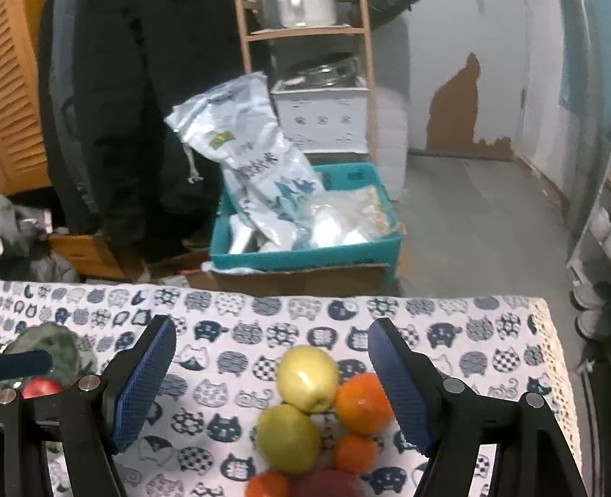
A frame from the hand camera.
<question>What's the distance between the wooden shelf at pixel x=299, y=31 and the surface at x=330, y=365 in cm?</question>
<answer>67.1</answer>
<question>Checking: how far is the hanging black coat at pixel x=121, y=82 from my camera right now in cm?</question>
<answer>46.0</answer>
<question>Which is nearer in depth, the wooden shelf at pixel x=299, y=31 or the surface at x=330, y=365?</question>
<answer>surface at x=330, y=365</answer>
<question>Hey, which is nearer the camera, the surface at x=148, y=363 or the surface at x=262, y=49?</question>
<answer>surface at x=148, y=363</answer>
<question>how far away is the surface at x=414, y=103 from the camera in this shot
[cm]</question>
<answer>136.9</answer>
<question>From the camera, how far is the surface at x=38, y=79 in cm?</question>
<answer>45.2</answer>
